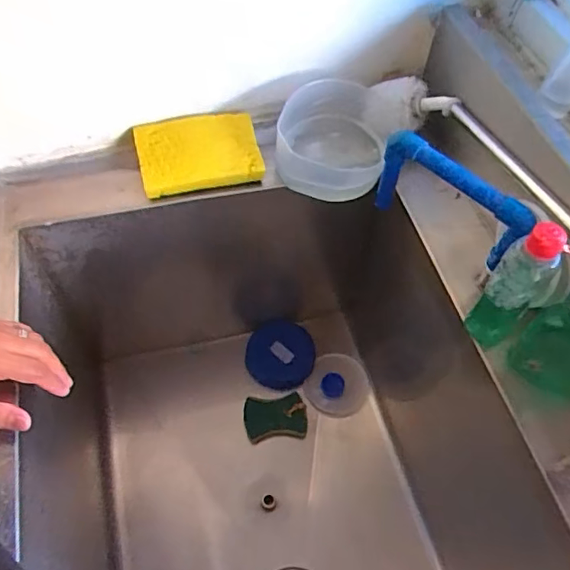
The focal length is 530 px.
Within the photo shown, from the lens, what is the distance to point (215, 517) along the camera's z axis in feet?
2.665

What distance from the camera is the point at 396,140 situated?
56.3cm

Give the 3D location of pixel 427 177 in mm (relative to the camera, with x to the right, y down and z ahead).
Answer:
(185, -139, 683)

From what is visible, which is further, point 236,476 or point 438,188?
point 236,476

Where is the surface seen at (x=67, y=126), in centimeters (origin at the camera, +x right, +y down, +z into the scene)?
(-40.1, -29.3, 97.1)

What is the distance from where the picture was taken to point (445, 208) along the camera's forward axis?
0.689 m

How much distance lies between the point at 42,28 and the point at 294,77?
18.60 inches

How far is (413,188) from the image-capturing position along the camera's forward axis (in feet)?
2.314

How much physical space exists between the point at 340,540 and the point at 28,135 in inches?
35.34

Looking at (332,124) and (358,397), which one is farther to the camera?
(358,397)

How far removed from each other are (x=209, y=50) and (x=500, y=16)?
0.386 m

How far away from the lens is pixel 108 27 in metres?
0.797

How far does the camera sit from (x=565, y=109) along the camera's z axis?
576 mm

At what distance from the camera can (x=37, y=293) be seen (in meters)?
0.626

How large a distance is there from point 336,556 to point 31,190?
66.8 centimetres

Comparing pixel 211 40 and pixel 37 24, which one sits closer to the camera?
pixel 211 40

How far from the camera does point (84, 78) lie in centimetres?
89.2

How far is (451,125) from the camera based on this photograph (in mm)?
650

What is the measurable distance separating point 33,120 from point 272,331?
1.932 feet

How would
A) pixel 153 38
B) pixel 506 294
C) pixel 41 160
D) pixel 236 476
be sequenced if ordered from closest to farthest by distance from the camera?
1. pixel 506 294
2. pixel 41 160
3. pixel 153 38
4. pixel 236 476

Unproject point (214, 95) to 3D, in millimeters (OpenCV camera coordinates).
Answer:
(-109, -292, 810)

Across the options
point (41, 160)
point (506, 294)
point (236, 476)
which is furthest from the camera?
point (236, 476)

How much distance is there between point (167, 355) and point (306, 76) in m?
0.522
